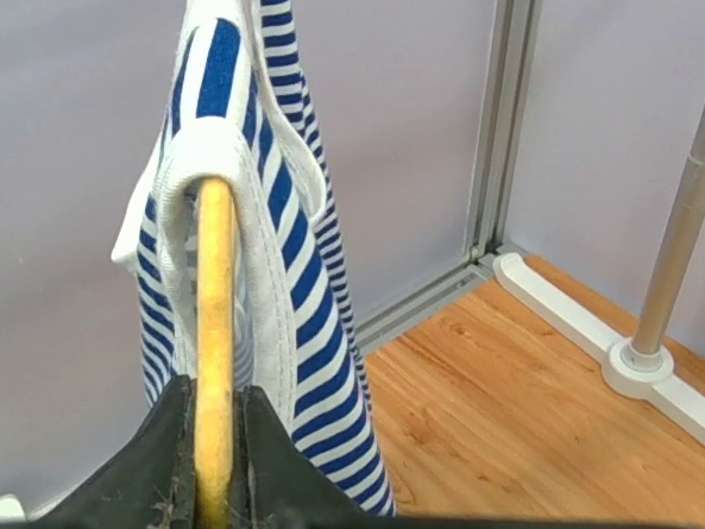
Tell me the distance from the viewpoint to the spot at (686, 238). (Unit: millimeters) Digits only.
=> 668
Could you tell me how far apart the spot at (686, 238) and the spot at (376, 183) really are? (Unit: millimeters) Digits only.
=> 290
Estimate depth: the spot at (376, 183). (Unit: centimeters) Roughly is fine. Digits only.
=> 82
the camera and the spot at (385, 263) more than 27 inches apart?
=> Yes.
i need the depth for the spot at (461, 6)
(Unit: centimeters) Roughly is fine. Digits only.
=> 78
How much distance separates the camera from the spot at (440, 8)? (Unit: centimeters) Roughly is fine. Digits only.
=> 76
